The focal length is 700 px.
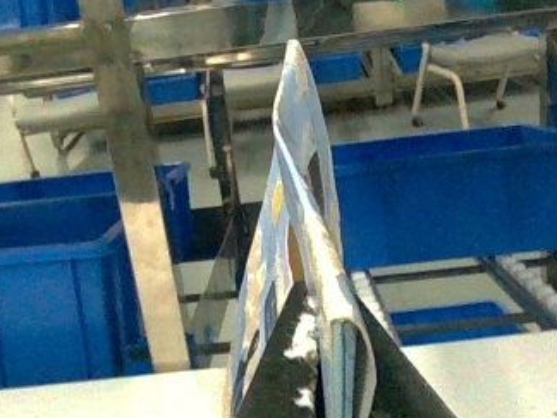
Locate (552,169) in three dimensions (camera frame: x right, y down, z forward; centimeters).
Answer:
(42.5, -6.3, 109.0)

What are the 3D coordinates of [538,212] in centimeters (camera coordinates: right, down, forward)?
(40.8, 0.4, 110.8)

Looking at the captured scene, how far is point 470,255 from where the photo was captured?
3.691 feet

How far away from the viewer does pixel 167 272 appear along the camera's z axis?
66.4 cm

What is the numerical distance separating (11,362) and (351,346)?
0.776 m

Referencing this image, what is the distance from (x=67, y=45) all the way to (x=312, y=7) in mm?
212

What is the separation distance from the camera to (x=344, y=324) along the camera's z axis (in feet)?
0.264

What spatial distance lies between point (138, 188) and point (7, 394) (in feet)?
0.826

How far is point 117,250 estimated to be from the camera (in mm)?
780

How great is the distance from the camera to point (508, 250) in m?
1.122

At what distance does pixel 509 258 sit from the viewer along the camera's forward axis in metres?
1.100

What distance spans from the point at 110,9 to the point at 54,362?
16.14 inches

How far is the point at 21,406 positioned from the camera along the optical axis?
0.673 meters

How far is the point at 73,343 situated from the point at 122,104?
305mm

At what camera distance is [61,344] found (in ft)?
2.525

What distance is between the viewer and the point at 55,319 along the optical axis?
0.762m

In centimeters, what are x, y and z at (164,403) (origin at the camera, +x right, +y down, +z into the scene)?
(-10.7, 17.9, 65.7)
